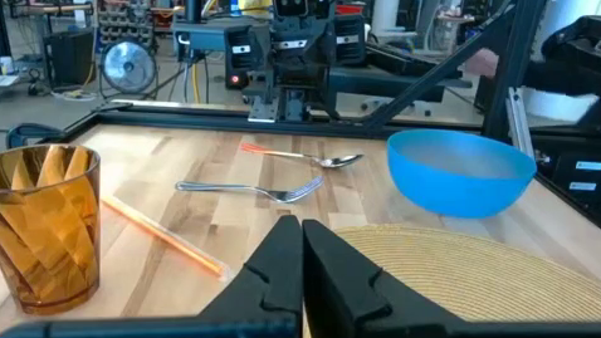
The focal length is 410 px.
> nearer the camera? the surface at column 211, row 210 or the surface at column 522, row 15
the surface at column 211, row 210
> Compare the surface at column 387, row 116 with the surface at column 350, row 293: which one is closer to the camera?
the surface at column 350, row 293
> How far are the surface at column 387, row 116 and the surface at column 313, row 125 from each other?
13.2 centimeters
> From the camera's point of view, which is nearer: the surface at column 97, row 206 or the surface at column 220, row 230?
the surface at column 97, row 206
